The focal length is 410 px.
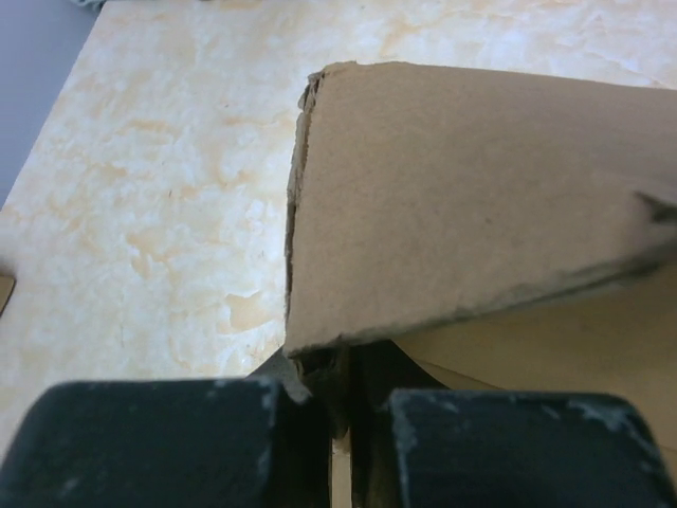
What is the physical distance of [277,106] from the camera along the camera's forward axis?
1.136 feet

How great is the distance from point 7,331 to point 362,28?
415 mm

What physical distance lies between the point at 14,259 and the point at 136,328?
179mm

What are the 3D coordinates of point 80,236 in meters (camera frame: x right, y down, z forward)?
(-0.243, -0.017, 0.377)

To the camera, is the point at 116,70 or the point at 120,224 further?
the point at 116,70

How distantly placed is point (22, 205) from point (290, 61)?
0.311 meters

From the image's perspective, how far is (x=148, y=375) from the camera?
313 mm

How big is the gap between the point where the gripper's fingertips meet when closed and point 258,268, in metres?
0.171

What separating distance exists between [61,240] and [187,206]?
14.1 cm

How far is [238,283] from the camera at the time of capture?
310 millimetres

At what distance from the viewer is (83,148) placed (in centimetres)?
41.2

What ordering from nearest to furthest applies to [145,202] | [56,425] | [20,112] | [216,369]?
[56,425]
[216,369]
[145,202]
[20,112]

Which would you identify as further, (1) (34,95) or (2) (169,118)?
(1) (34,95)

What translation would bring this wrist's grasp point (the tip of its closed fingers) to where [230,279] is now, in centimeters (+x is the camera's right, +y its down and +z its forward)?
(-8.7, 0.0, 16.4)

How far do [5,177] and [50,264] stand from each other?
0.155 m

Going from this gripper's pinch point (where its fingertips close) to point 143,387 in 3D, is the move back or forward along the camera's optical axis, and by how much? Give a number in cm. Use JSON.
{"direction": "back", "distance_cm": 11.5}

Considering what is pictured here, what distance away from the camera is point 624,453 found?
0.101 ft

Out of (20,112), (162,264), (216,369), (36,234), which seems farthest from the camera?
(20,112)

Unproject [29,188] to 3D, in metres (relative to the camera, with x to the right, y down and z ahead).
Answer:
(-0.325, -0.068, 0.421)

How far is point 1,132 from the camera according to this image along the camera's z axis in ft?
1.543

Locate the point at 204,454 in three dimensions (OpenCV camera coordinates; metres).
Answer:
(-0.010, 0.015, 0.031)

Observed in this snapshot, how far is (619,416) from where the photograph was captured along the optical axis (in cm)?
3.3

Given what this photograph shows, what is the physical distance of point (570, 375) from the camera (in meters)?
0.202

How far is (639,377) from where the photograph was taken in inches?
7.74

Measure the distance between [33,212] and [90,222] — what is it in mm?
84

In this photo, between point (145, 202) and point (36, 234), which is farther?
point (36, 234)

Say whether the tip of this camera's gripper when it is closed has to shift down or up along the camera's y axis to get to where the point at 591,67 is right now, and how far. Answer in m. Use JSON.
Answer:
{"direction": "up", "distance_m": 0.143}
